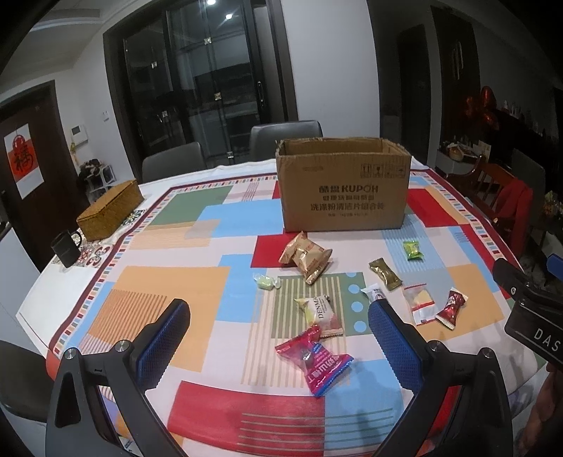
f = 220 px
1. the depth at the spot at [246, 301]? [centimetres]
About 31 centimeters
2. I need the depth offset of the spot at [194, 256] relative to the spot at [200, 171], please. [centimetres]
About -54 centimeters
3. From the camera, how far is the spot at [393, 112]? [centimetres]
About 280 centimeters
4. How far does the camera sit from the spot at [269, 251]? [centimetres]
About 39 centimeters
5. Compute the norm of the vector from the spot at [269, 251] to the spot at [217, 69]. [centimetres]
About 160 centimeters
